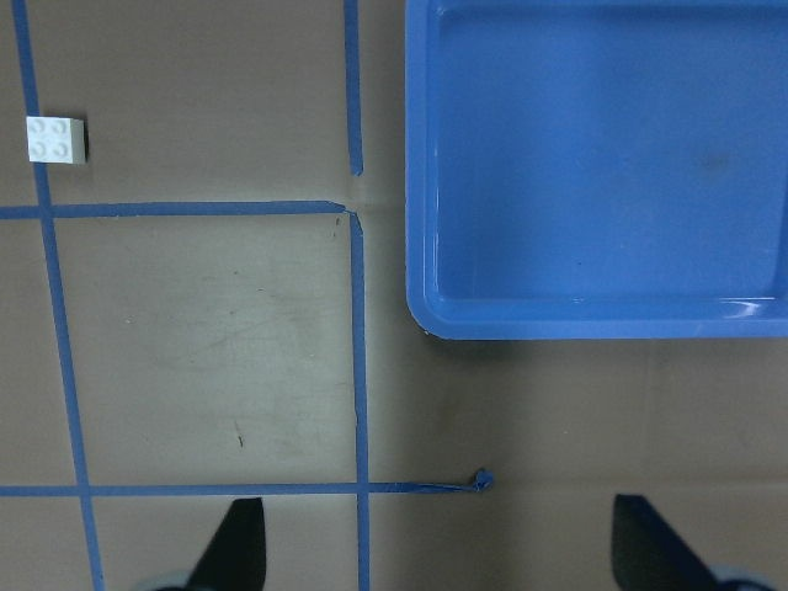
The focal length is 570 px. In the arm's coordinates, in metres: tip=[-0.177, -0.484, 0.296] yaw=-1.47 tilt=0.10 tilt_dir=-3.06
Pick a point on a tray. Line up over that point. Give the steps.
Tray: at (591, 160)
Where the gripper would land: (414, 300)
Offset right in the image ~ 0.136 m
Offset up in the image ~ 0.101 m
Image right, in the arm's axes = (cos(yaw), sin(yaw)) = (cos(-1.47), sin(-1.47)) = (0.101, -0.995)
Image up, in the arm's axes = (-sin(yaw), cos(yaw)) = (0.995, 0.101)
Move = offset right * image right + offset up * image up = 0.136 * (0.101, -0.995) + 0.101 * (0.995, 0.101) = (0.114, -0.125) m
New position = tip + move = (-0.177, -0.484) + (0.114, -0.125) = (-0.063, -0.609) m
Length of the move = sqrt(0.114**2 + (-0.125)**2) = 0.169 m
Lined up before moving (within 0.02 m)? 0.169 >= 0.02, so no
